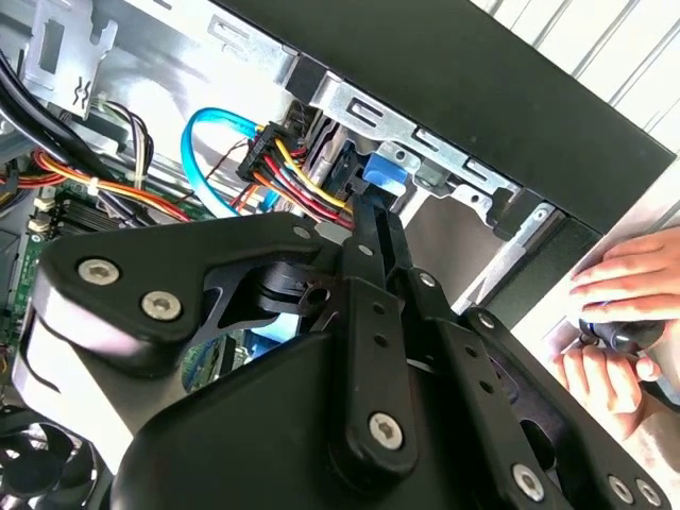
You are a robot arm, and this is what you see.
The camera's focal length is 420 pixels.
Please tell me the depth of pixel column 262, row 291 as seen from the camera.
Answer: 11 cm
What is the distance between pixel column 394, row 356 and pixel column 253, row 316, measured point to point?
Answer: 5 cm
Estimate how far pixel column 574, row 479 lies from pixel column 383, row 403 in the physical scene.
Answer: 5 cm
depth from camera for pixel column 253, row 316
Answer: 11 cm
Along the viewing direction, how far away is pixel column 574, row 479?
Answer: 8 cm
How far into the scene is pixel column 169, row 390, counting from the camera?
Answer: 7 cm
